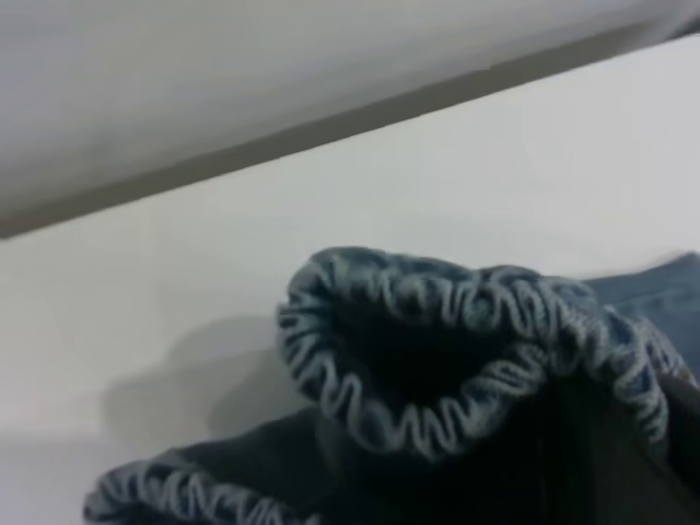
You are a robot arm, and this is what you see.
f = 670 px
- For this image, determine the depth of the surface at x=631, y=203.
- About 0.442 metres
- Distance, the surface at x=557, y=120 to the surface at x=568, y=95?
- About 0.026 metres
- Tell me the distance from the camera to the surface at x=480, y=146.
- About 0.424 metres
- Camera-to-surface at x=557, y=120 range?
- About 0.455 metres
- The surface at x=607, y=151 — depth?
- About 0.459 metres
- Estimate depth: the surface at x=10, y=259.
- About 0.298 metres
